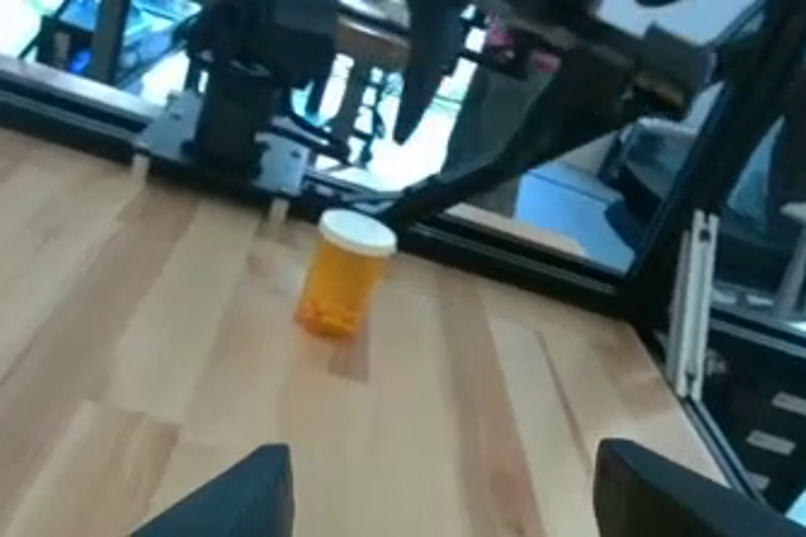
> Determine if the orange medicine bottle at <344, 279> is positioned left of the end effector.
yes
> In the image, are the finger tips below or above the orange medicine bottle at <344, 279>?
below
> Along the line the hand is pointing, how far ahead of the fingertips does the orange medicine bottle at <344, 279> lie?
13.3 in
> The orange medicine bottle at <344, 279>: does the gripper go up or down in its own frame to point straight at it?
down
